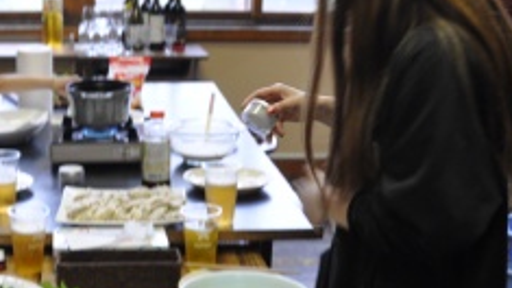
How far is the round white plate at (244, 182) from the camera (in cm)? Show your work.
Opposite edges: (183, 178), (268, 178)
Real size ≈ 22.3 cm
Size in pixels = 268 - 183 = 85 px
Focal length ≈ 1100 px
Distance = focal length · real size / size in pixels = 1100 · 22.3 / 85 = 288.6 cm
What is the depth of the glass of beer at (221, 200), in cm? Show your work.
Opposite edges: (222, 162), (222, 231)
Real size ≈ 16.4 cm
Size in pixels = 231 - 162 = 69 px
Distance = focal length · real size / size in pixels = 1100 · 16.4 / 69 = 261.4 cm
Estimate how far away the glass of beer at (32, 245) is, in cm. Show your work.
Opposite edges: (29, 202), (29, 278)
Real size ≈ 16.5 cm
Size in pixels = 278 - 202 = 76 px
Distance = focal length · real size / size in pixels = 1100 · 16.5 / 76 = 238.8 cm
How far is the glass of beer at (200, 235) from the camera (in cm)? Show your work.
Opposite edges: (202, 204), (200, 267)
Real size ≈ 13.7 cm
Size in pixels = √((202 - 200)² + (267 - 204)²) = 63 px
Distance = focal length · real size / size in pixels = 1100 · 13.7 / 63 = 239.2 cm
